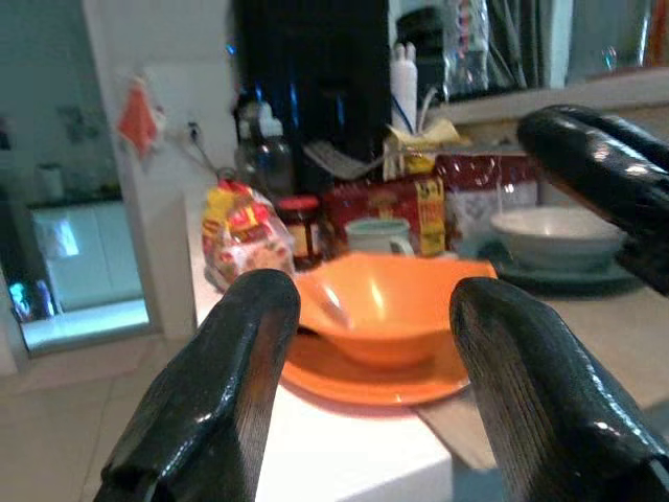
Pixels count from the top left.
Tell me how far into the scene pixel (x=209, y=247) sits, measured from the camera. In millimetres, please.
577 mm
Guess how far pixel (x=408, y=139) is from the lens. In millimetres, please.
759 mm
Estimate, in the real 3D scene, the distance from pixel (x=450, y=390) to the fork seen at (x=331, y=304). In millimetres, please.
139 mm
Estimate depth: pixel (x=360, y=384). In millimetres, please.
322 mm
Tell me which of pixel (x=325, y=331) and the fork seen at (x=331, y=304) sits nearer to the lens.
pixel (x=325, y=331)
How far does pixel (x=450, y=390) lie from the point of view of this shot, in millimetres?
301 mm
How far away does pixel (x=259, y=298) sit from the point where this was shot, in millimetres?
82 mm
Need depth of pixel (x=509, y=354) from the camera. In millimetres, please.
72 mm
